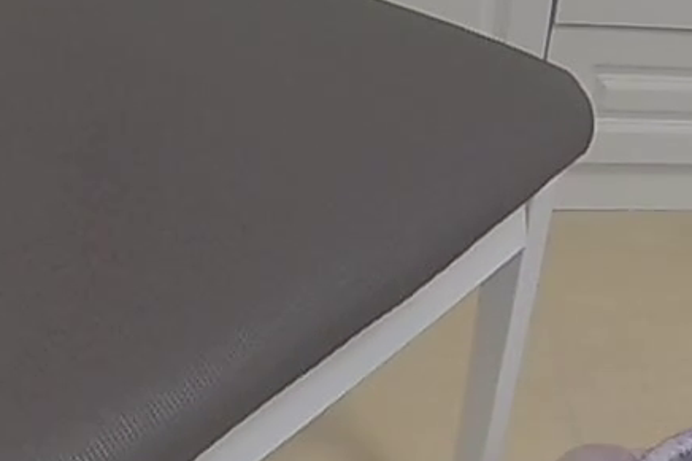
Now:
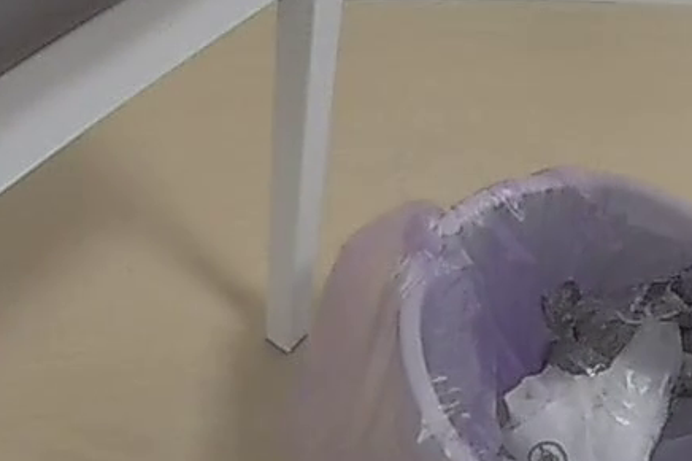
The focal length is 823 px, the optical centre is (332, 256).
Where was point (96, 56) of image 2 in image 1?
[350, 342]
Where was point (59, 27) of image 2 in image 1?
[342, 341]
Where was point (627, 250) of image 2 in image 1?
out of view
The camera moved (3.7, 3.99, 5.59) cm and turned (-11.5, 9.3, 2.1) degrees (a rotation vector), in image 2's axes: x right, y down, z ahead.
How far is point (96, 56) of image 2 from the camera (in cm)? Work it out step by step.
Match in image 1: (350, 342)
Lens distortion: too large to triangulate
Estimated depth ~ 28.9 cm
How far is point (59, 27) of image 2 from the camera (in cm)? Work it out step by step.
Match in image 1: (342, 341)
Lens distortion: too large to triangulate
Estimated depth ~ 23.3 cm
